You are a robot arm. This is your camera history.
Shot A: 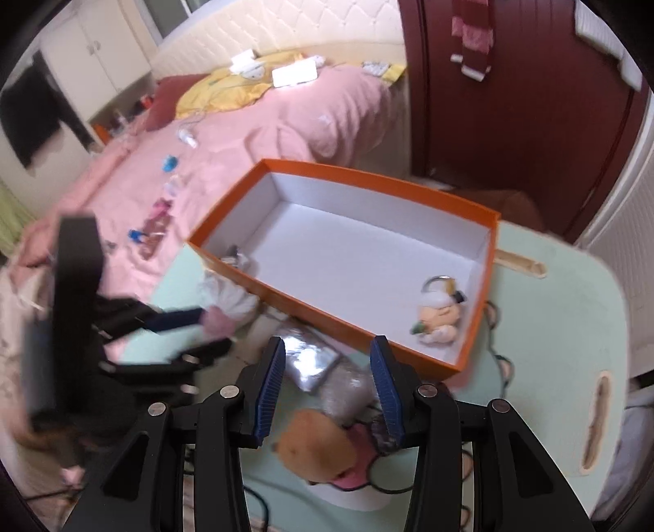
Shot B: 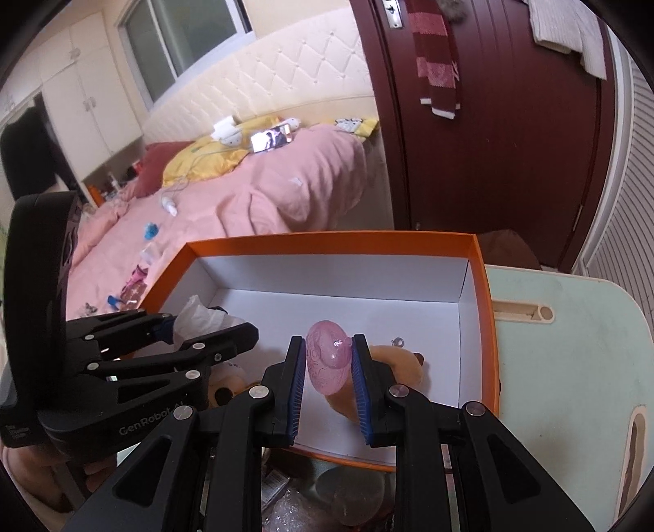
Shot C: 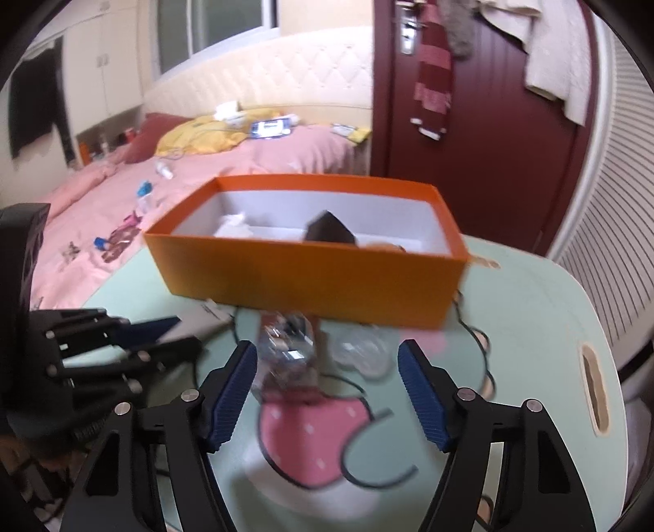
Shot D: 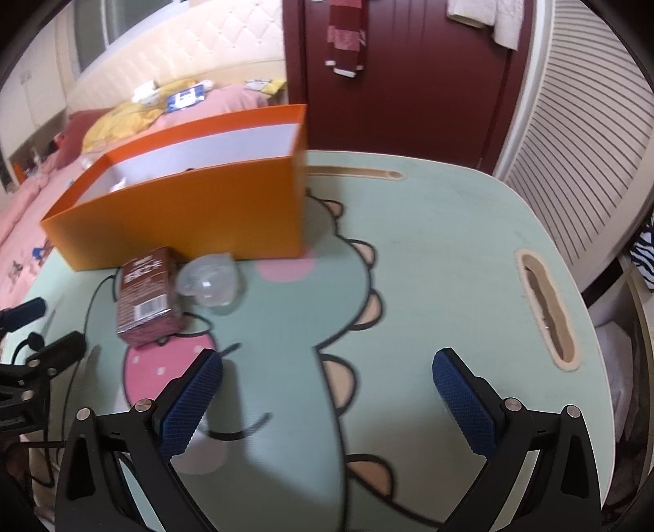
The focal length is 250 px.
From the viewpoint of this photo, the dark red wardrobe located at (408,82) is 60.2 cm away.
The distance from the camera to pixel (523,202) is 21.3 cm.
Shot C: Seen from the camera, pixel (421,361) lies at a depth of 9.1 cm.
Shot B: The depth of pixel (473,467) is 4.4 cm.
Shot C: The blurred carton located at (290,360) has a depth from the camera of 13.4 cm.
